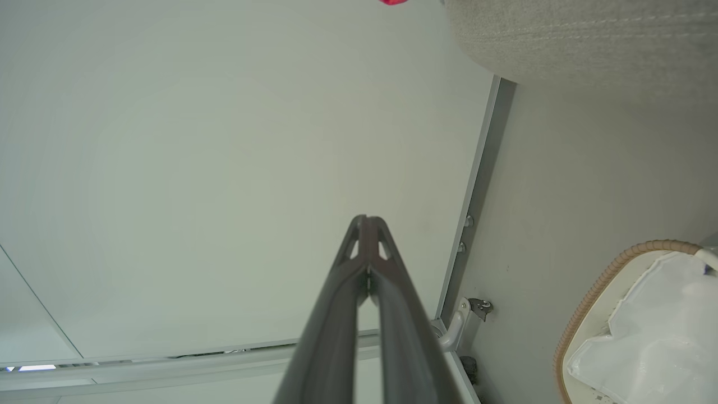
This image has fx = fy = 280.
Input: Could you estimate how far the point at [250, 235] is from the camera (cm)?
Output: 67.7 cm
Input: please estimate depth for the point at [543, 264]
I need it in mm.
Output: 588 mm
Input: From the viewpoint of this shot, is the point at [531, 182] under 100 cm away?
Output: Yes
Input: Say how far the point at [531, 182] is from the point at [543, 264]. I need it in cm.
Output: 18.2 cm
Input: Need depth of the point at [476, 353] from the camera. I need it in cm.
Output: 82.3 cm
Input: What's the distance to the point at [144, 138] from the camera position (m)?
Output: 0.533 m
